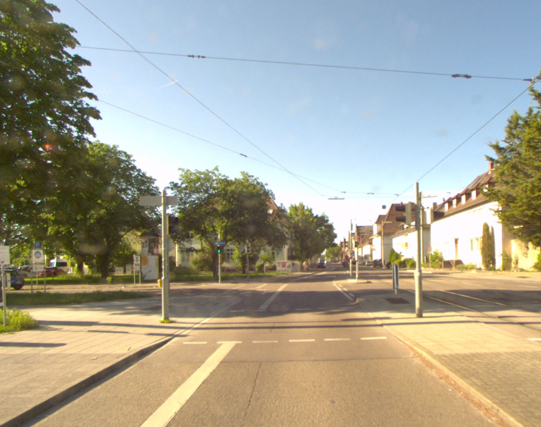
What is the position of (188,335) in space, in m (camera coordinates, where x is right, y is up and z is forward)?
(-1.93, -2.91, 8.11)

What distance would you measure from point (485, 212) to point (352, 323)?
34.5 m

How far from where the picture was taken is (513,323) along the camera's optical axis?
7.71 m

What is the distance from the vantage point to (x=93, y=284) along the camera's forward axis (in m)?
28.3

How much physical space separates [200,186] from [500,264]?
29027 mm

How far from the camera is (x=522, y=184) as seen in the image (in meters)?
27.2

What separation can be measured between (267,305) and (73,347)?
7.14 meters

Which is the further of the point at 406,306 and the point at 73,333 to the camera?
the point at 406,306

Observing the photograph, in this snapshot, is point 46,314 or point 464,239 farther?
point 464,239

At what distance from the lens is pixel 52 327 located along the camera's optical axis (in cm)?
904

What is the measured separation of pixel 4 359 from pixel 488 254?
123 ft

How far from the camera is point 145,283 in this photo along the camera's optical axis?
27.9 metres

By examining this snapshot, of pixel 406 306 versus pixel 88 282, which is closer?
pixel 406 306

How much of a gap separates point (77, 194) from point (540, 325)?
1673cm

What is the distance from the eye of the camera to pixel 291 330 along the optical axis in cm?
814

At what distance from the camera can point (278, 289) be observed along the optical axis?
19.5 metres

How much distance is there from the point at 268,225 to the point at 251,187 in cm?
444

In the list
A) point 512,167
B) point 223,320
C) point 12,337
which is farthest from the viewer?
point 512,167

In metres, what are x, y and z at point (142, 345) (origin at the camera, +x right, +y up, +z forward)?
(-2.59, -2.71, 7.02)

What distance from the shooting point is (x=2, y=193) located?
14.1m

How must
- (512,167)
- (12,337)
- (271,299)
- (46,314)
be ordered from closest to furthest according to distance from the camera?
(12,337), (46,314), (271,299), (512,167)

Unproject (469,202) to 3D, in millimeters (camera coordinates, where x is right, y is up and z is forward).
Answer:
(24253, 1306, 40912)

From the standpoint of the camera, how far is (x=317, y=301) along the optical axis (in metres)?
13.5
